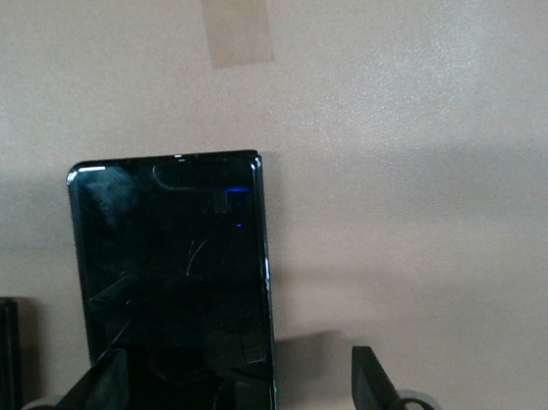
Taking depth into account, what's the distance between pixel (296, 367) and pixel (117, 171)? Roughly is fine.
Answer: 107 millimeters
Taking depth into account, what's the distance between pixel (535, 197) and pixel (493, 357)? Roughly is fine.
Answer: 72 millimeters
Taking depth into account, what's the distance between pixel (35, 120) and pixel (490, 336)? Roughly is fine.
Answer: 206 millimeters
